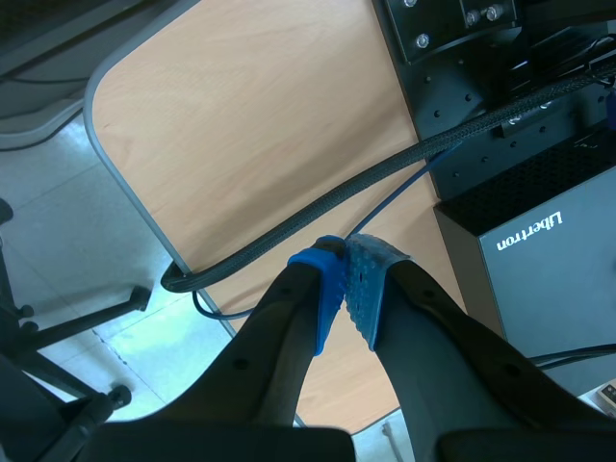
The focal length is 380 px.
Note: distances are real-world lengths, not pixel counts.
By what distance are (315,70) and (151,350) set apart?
4.086 feet

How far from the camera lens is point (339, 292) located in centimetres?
12.5

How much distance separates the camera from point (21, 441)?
2.297 ft

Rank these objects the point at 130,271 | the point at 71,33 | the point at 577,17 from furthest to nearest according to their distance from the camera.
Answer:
the point at 130,271
the point at 71,33
the point at 577,17

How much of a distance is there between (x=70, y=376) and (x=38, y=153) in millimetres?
662

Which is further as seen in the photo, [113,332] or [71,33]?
[113,332]

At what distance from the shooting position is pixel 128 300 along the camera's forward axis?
1126 mm

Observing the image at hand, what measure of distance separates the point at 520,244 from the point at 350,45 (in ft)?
0.685

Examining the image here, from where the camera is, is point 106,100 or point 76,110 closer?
point 106,100

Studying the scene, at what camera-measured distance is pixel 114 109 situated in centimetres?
28.0

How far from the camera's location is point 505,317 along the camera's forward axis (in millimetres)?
332

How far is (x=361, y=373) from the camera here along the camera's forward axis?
439mm

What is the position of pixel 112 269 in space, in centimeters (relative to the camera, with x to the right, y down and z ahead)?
(-60.5, 9.7, 114.5)

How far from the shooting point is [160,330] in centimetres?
125.9

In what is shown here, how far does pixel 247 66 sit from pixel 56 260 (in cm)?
109.2

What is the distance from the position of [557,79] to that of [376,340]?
24.3 cm

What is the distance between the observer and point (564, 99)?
33.7 centimetres

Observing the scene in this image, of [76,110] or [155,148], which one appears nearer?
[155,148]

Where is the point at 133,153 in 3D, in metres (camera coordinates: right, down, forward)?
(-0.140, -0.067, 0.296)

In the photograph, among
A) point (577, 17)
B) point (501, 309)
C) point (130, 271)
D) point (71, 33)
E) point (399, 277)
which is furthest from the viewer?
point (130, 271)

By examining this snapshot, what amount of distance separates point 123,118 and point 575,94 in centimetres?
38.5

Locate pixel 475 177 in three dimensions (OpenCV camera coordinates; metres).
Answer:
(0.154, -0.057, 0.353)

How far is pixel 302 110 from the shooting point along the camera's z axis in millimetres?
306
